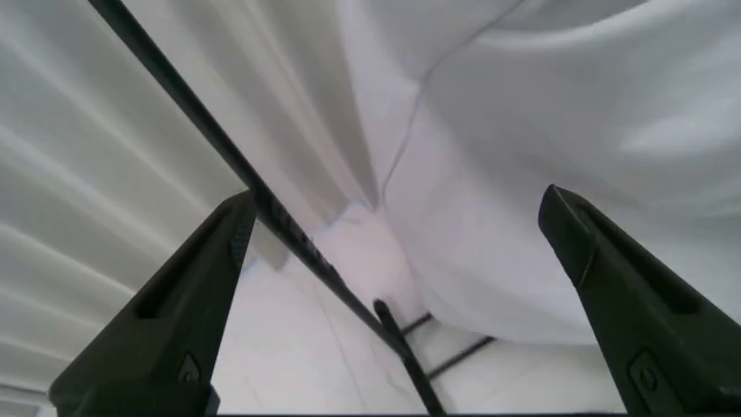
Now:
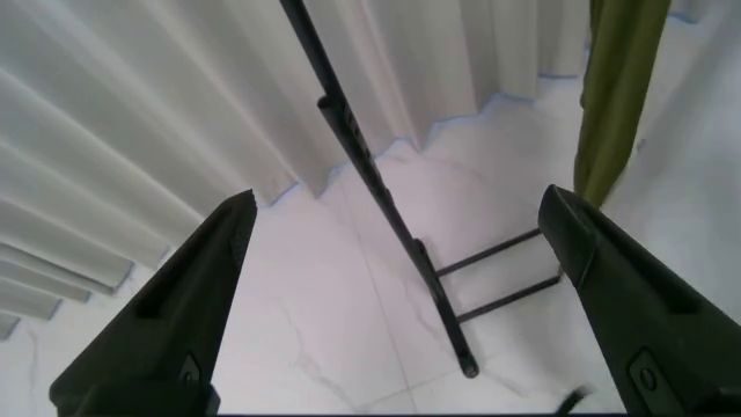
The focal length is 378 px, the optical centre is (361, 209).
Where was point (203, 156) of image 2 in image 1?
[155, 245]
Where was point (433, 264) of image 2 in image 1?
[397, 323]
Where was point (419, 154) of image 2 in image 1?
[373, 215]
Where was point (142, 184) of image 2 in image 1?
[93, 282]
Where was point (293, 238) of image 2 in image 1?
[256, 314]
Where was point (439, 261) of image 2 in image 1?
[402, 318]
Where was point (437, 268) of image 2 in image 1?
[401, 326]
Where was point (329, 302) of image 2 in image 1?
[298, 378]
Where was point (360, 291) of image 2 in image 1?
[328, 361]
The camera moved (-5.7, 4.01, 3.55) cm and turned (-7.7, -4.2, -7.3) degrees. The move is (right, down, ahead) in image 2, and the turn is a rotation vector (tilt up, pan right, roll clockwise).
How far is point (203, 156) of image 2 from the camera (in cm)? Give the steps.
In image 1: (155, 245)
Lens distortion: small
Without the rotation = (155, 245) rotated by (7.7, 4.2, 7.3) degrees = (190, 170)
Shift in y = 170 - 156 = 14 px
Pixels from centre = 170 - 209 = -39 px
Depth = (focal length · move down - pixels from centre · move ahead) / shift = (378 · 4.01 - (-39) · 3.55) / 14 = (1515.78 - (-138.45)) / 14 = 1654.23 / 14 = 118.2 cm
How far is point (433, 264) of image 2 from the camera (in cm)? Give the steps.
In image 1: (397, 323)
Lens distortion: small
Without the rotation = (397, 323) rotated by (7.7, 4.2, 7.3) degrees = (412, 275)
Shift in x = 412 - 433 = -21 px
Pixels from centre = 412 - 361 = 51 px
Depth = (focal length · move right - pixels from centre · move ahead) / shift = (378 · (-5.7) - 51 · 3.55) / (-21) = (-2154.6 - 181.05) / (-21) = -2335.65 / (-21) = 111.2 cm
